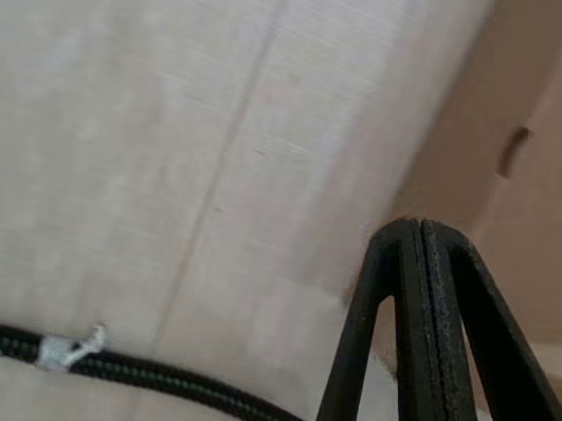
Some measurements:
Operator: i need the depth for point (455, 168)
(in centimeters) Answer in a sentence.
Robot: Along the camera's viewing axis, point (455, 168) is 45 centimeters out.
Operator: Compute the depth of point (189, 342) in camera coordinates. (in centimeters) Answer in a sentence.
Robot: Point (189, 342) appears at a camera distance of 53 centimeters.
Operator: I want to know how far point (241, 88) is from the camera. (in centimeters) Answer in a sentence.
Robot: Point (241, 88) appears at a camera distance of 49 centimeters.
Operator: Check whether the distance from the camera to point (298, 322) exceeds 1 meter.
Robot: no
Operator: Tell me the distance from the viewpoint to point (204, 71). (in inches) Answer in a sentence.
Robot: Relative to the camera, point (204, 71) sits at a depth of 19 inches.
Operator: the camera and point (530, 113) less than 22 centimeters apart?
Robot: no
